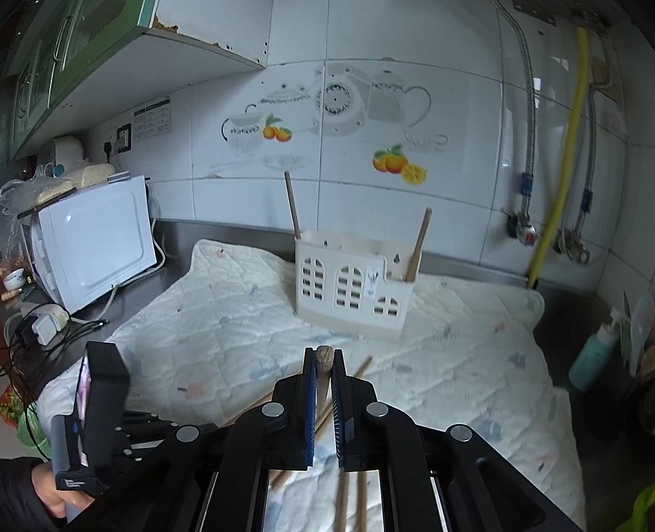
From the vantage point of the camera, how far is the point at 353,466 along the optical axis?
6.1 centimetres

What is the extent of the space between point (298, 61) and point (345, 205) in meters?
0.32

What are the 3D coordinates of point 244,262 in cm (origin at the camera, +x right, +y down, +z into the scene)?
(-18.3, -0.9, 58.6)

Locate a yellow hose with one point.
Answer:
(568,163)

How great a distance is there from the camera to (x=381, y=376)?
353 mm

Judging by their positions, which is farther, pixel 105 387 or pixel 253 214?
pixel 253 214

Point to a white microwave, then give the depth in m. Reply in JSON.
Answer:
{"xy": [94, 239], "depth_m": 0.436}

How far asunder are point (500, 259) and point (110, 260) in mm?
837

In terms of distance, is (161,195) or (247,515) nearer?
(247,515)

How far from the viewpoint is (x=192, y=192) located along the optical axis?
1.997ft

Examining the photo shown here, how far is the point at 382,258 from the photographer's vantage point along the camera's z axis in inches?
15.00

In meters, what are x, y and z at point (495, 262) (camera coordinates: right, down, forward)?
(0.328, -0.012, 0.465)

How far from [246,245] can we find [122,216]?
0.32 metres

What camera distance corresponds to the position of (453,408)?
29.6cm

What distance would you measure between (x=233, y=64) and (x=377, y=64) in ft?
0.88

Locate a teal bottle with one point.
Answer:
(594, 351)

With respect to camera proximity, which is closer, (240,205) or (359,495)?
(359,495)

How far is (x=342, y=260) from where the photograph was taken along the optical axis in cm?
40.2

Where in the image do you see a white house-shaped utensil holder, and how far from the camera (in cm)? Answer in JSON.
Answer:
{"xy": [352, 281], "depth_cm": 41.0}

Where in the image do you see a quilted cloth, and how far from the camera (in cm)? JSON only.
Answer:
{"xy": [232, 324], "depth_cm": 43.8}

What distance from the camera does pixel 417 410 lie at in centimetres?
29.6

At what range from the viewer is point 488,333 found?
0.45 metres
